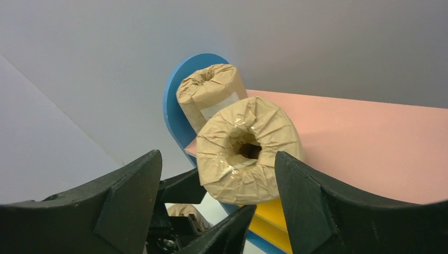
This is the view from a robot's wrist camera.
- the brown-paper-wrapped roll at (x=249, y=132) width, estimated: 0.10 meters.
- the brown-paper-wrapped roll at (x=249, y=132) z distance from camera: 0.22 meters.
